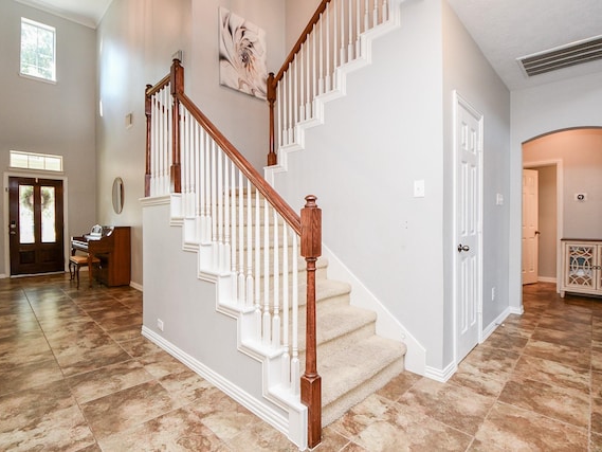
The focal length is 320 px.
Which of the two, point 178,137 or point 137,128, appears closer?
point 178,137

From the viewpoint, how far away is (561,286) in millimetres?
4841

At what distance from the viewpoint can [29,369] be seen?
8.77 feet

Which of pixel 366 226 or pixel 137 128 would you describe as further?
pixel 137 128

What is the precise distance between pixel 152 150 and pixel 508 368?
3742 millimetres

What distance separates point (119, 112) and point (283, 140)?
4.68 m

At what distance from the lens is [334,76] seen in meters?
2.99

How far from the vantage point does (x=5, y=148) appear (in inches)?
272

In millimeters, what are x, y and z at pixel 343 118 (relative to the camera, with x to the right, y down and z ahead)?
(395, -992, 2947)

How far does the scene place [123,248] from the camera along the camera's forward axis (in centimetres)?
588

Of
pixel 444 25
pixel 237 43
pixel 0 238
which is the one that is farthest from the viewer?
pixel 0 238

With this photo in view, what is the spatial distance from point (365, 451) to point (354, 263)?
59.5 inches

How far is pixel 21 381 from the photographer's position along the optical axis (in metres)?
2.48

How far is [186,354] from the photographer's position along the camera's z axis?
8.87 feet

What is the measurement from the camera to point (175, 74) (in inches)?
114

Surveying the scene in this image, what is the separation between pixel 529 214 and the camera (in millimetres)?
5564

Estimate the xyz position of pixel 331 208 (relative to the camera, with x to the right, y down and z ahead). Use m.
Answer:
(0.30, -0.17, 3.06)

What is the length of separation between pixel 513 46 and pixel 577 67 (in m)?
1.05

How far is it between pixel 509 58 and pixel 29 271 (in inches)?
367

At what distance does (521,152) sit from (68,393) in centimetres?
511

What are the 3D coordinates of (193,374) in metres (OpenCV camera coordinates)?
(-0.83, 1.15, 2.54)

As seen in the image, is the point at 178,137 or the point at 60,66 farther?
the point at 60,66

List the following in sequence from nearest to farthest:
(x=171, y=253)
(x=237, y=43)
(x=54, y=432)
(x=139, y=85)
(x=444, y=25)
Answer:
1. (x=54, y=432)
2. (x=444, y=25)
3. (x=171, y=253)
4. (x=237, y=43)
5. (x=139, y=85)
